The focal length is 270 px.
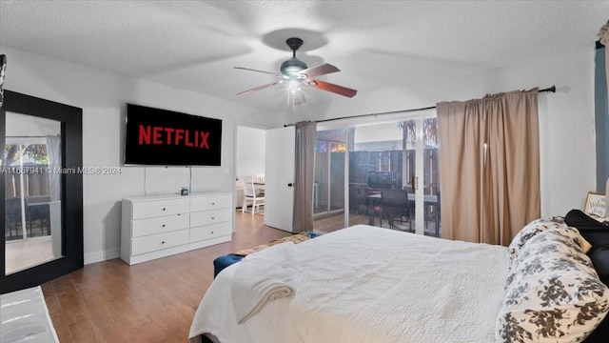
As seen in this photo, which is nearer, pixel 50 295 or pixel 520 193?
pixel 50 295

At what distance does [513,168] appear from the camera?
300cm

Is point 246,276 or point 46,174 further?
point 46,174

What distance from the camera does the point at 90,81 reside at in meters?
3.30

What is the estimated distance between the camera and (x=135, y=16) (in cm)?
215

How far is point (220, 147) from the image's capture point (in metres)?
4.59

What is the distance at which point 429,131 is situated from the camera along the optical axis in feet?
12.4

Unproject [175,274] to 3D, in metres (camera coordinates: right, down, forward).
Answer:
(-1.44, 1.15, 3.01)

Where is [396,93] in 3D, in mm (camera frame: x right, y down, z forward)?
(1352, -1142, 3975)

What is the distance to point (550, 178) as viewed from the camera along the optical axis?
114 inches

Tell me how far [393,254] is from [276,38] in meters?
2.09

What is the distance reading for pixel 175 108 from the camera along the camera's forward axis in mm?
4102

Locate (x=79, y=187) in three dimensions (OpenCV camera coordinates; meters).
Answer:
(-2.66, 0.19, 3.19)

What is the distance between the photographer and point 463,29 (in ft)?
7.52

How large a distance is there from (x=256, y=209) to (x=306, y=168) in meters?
2.80

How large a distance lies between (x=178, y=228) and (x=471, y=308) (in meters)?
3.56

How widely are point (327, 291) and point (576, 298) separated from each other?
2.97 feet

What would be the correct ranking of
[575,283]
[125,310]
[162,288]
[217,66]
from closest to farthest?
[575,283] < [125,310] < [162,288] < [217,66]

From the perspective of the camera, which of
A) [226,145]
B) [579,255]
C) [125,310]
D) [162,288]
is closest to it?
[579,255]

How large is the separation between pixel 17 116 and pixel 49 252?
4.71 feet

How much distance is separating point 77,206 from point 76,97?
4.21 ft

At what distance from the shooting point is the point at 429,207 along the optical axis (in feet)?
12.5

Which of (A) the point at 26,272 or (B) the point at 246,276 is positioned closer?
(B) the point at 246,276
